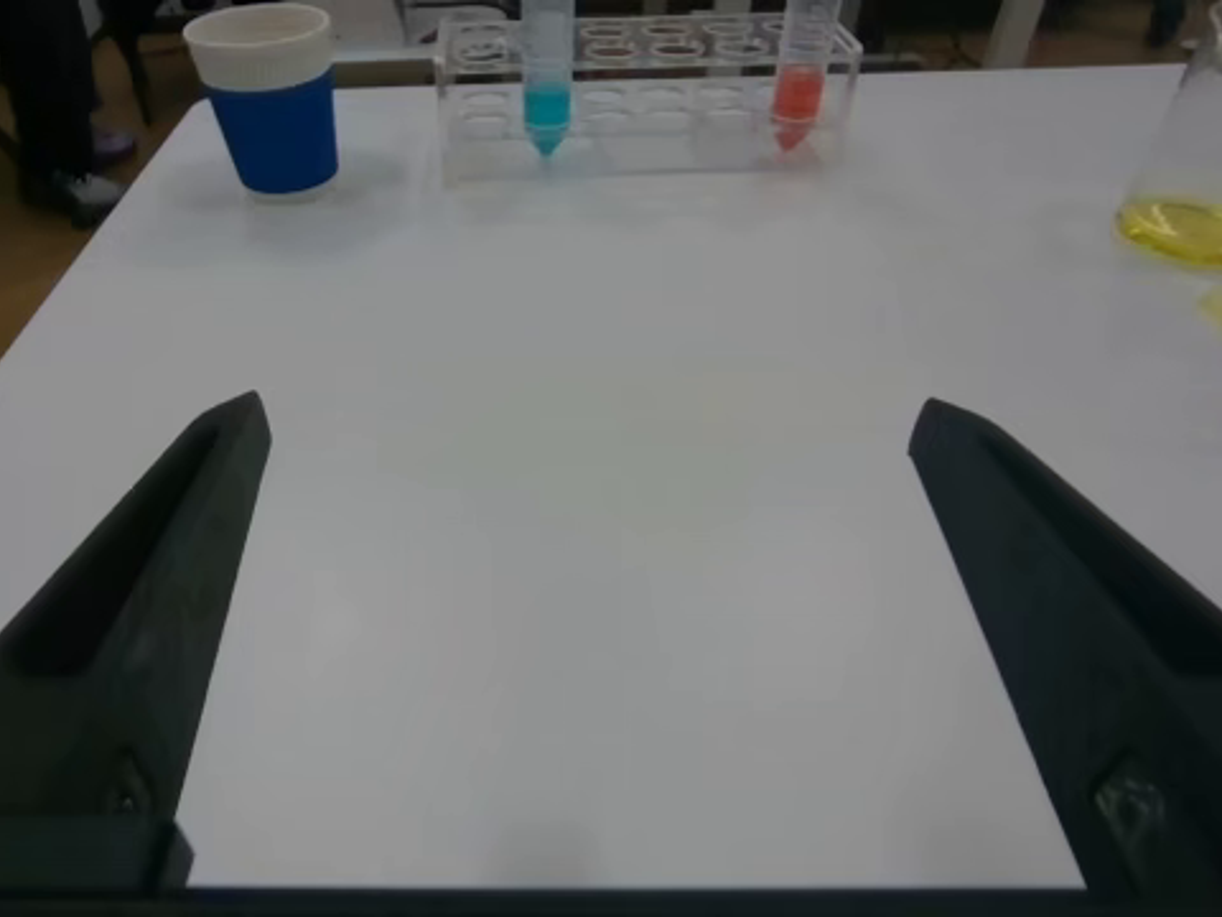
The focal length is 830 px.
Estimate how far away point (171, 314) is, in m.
0.402
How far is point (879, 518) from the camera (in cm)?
29.7
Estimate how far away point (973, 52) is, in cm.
273.8
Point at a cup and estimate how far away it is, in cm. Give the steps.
Position in the image: (260, 47)
Opposite edges: (211, 105), (333, 98)
Size in pixels = sqrt((333 - 211)**2 + (105 - 98)**2) = 122 px
True size ~ 6.5 cm
Depth = focal length * true size / size in pixels = 830 * 6.5 / 122 = 44.2 cm
